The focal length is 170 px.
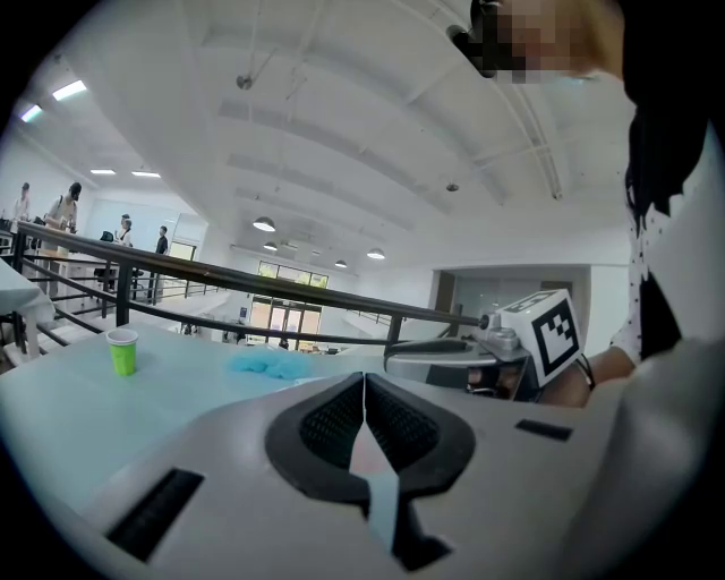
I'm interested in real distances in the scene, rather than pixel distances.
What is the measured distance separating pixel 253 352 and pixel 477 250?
4.800 meters

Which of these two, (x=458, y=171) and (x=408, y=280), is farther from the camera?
(x=408, y=280)

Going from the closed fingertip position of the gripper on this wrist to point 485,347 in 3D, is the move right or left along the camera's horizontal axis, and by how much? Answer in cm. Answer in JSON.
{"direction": "right", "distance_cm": 11.7}

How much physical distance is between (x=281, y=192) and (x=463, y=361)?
5.778 meters

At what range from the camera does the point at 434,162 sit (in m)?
2.744

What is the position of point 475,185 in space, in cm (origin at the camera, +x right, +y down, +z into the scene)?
(239.9, -227.3, 291.6)

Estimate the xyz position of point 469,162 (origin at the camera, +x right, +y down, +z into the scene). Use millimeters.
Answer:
(1907, -2307, 2329)

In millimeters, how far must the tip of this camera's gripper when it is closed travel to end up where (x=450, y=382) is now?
80

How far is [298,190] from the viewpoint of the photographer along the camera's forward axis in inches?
169.42

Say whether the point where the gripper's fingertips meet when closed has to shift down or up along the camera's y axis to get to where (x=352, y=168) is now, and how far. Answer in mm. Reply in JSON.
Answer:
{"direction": "up", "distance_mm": 2852}

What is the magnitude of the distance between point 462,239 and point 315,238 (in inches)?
200.18

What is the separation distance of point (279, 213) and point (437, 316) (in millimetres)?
6313

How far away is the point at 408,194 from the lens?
394.8cm

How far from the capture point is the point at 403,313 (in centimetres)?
97.5

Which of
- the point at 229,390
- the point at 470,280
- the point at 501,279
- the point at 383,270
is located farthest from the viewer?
the point at 383,270

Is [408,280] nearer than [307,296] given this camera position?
No

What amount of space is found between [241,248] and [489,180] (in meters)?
7.559

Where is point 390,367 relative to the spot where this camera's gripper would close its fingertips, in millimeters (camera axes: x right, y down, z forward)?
(20, 23, 54)

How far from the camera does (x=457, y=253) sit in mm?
4283

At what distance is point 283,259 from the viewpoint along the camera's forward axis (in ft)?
20.082

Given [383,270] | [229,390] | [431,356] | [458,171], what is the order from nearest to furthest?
[431,356] < [229,390] < [458,171] < [383,270]

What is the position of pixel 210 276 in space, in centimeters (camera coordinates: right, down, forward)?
(-59.9, -5.8, 54.4)

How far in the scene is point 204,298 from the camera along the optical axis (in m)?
4.136

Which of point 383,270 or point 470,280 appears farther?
point 383,270

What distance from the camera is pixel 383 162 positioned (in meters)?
3.122

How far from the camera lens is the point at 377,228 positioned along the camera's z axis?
6.004 m

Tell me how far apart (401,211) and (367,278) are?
10.744 ft
